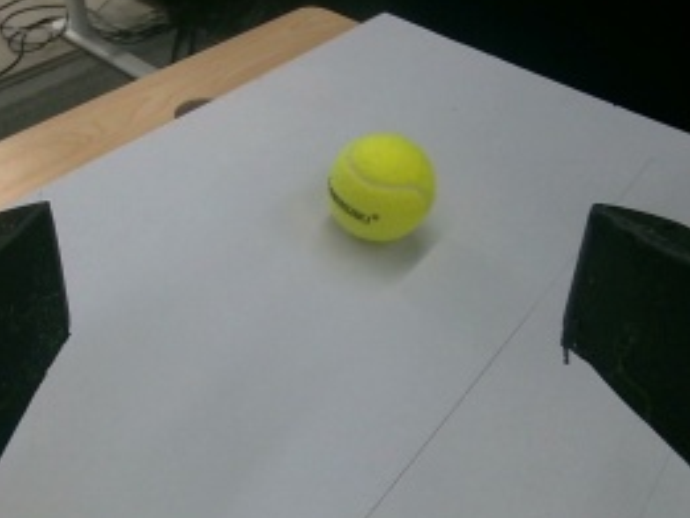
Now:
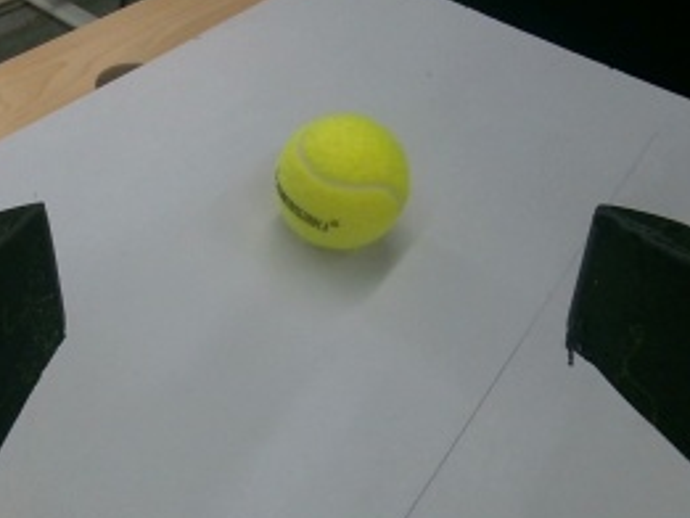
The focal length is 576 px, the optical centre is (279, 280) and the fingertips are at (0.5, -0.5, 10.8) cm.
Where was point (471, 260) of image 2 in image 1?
[488, 253]
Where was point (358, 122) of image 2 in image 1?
[395, 138]
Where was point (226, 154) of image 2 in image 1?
[284, 168]
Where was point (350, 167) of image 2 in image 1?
[389, 172]
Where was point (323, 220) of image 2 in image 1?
[366, 214]
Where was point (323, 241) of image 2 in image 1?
[365, 234]
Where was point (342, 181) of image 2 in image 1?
[382, 183]
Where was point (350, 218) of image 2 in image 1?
[388, 212]
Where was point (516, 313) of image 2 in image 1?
[522, 297]
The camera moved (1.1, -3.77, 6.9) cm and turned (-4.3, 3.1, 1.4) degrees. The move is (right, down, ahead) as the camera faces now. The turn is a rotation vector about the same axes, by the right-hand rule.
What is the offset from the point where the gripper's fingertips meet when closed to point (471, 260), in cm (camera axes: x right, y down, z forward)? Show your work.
In image 1: (488, 253)
Lens distortion: small
Without the rotation = (488, 253) rotated by (4.3, -3.1, -1.4) degrees = (453, 206)
Parallax in y = 206 − 260 = -54 px
Pixels from centre = 206 − 280 = -74 px
Depth = (focal length × move down − pixels from centre × move ahead) / parallax = (576 × (-3.77) − (-74) × 6.9) / (-54) = (-2171.52 − (-510.6)) / (-54) = -1660.92 / (-54) = 30.8 cm
Right of the camera = (x − centre x) × depth / focal length = (471 − 279) × 30.8 / 576 = 10.3 cm
Down from the camera = (y − centre y) × depth / focal length = (260 − 280) × 30.8 / 576 = -1.1 cm
Offset = (right, down, depth) − fingertips = (10.3, -1.1, 30.8) − (0.5, -0.5, 10.8) = (9.8, -0.6, 20.0) cm
Is that point where the fingertips would close? no
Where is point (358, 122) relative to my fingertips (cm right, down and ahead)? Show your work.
In image 1: (395, 138)
Lens distortion: small
Without the rotation = (395, 138) rotated by (4.3, -3.1, -1.4) degrees = (361, 90)
Parallax in y = 90 − 122 = -32 px
Pixels from centre = 90 − 280 = -190 px
Depth = (focal length × move down − pixels from centre × move ahead) / parallax = (576 × (-3.77) − (-190) × 6.9) / (-32) = (-2171.52 − (-1311)) / (-32) = -860.52 / (-32) = 26.9 cm
Right of the camera = (x − centre x) × depth / focal length = (358 − 279) × 26.9 / 576 = 3.7 cm
Down from the camera = (y − centre y) × depth / focal length = (122 − 280) × 26.9 / 576 = -7.4 cm
Offset = (right, down, depth) − fingertips = (3.7, -7.4, 26.9) − (0.5, -0.5, 10.8) = (3.2, -6.9, 16.1) cm
Is that point where the fingertips would close? no
